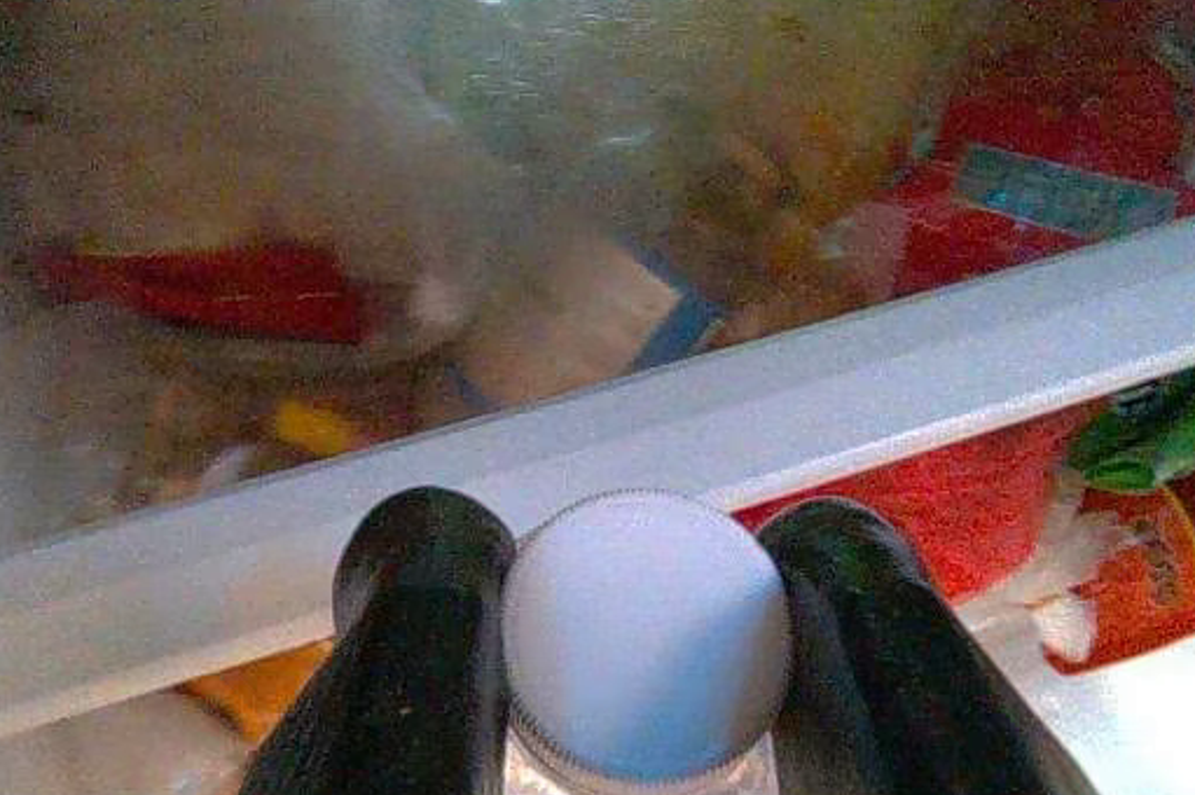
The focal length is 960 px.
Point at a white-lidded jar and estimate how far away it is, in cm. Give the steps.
Position in the image: (646, 627)
Edges: (512, 703), (776, 706)
Size in pixels = √((776 - 512)² + (706 - 703)²) = 264 px
Real size ≈ 2.3 cm
Distance from the camera = focal length × real size / size in pixels = 960 × 2.3 / 264 = 8.4 cm
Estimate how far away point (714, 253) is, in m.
0.340
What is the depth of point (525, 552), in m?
0.091
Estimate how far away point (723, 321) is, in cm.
33.5
